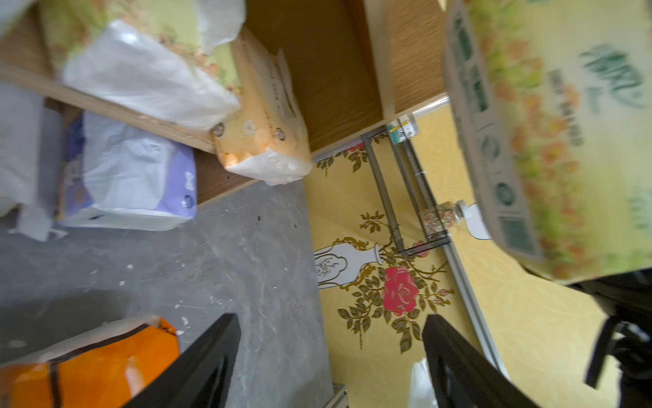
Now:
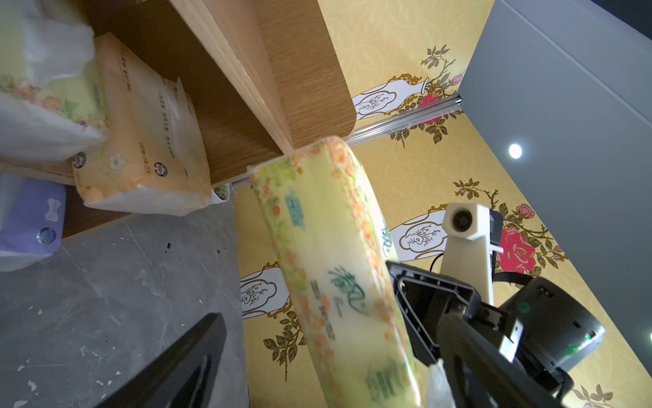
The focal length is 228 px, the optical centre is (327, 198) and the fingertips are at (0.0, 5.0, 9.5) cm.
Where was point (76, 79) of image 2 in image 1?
[225, 47]
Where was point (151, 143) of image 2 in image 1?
[271, 111]
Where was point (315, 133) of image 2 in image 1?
[415, 89]
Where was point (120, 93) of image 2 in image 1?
[244, 65]
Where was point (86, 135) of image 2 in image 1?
[230, 101]
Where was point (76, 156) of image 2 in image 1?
[216, 126]
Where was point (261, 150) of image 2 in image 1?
[357, 114]
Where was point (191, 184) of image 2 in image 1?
[299, 149]
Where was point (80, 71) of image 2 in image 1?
[234, 35]
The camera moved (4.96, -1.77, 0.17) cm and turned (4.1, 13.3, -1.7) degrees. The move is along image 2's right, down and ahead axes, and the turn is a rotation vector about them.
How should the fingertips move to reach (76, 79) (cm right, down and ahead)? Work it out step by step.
Same point in image 1: (225, 47)
Lens distortion: small
With the camera's turn undone = (225, 47) rotated by (-4.1, -13.3, 1.7) degrees = (165, 46)
Disparity in x = 165 - 76 = 89 px
Pixels from centre = 165 - 327 = -162 px
Depth = (focal length * move right - pixels from centre * move ahead) / disparity = (228 * 4.96 - (-162) * 0.17) / 89 = (1130.88 - (-27.54)) / 89 = 1158.42 / 89 = 13.0 cm
Right of the camera: about -14.4 cm
Down from the camera: about -6.3 cm
From the fingertips = (right, down, depth) - fingertips = (-14.4, -6.3, 13.0) - (0.0, 5.0, 9.5) = (-14.4, -11.3, 3.5) cm
Is that point where the fingertips would close? no
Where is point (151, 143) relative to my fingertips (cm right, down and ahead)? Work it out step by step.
Same point in image 1: (271, 111)
Lens distortion: small
With the camera's turn undone = (271, 111) rotated by (-4.1, -13.3, 1.7) degrees = (215, 120)
Disparity in x = 215 - 151 = 64 px
Pixels from centre = 215 - 327 = -112 px
Depth = (focal length * move right - pixels from centre * move ahead) / disparity = (228 * 4.96 - (-112) * 0.17) / 64 = (1130.88 - (-19.04)) / 64 = 1149.92 / 64 = 18.0 cm
Right of the camera: about -13.9 cm
Down from the camera: about -4.0 cm
From the fingertips = (right, down, depth) - fingertips = (-13.9, -4.0, 18.0) - (0.0, 5.0, 9.5) = (-13.9, -9.0, 8.5) cm
Is that point where the fingertips would close? no
